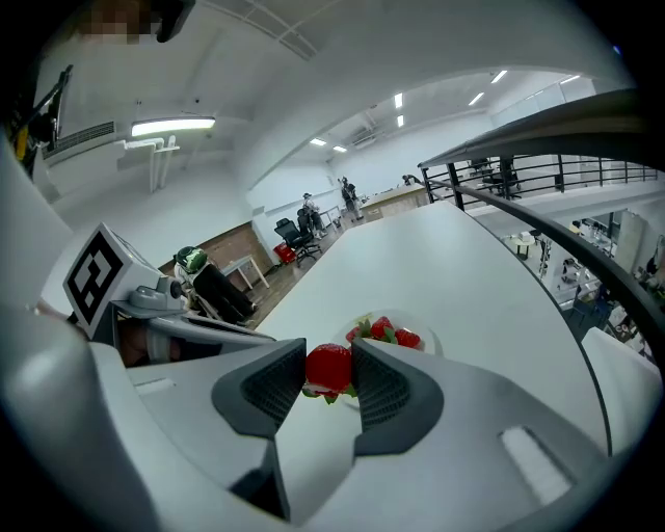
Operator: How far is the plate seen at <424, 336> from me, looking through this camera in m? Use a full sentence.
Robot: As far as I can tell, the plate seen at <424, 336> is 0.18m from the camera.
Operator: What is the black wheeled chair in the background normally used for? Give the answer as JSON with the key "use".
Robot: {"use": "sitting on, usually at a desk"}
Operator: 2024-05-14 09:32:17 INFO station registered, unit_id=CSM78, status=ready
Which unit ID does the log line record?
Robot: The unit ID is CSM78.
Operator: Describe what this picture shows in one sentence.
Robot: A gripper holds a red strawberry above a white table with a plate of more strawberries, in a bright white indoor space with a railing overlooking a lower level.
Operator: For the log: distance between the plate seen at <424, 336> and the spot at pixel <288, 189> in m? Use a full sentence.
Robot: Taking depth into account, the plate seen at <424, 336> and the spot at pixel <288, 189> are 5.19m apart.
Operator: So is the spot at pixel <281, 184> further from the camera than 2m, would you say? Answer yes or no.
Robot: Yes.
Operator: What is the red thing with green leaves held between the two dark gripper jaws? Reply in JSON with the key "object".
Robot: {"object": "strawberry"}
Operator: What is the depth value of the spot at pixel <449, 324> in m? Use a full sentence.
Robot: The range from the camera to the spot at pixel <449, 324> is 0.18m.
